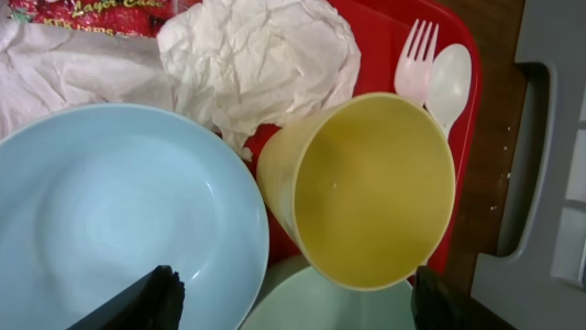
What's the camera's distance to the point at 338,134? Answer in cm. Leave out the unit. 19.9
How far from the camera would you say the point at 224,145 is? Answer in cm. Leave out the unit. 15.2
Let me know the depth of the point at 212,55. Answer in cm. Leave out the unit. 16.8
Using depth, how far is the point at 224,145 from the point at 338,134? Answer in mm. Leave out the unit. 72
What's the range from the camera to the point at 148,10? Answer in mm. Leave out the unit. 164
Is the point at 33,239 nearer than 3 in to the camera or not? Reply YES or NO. NO
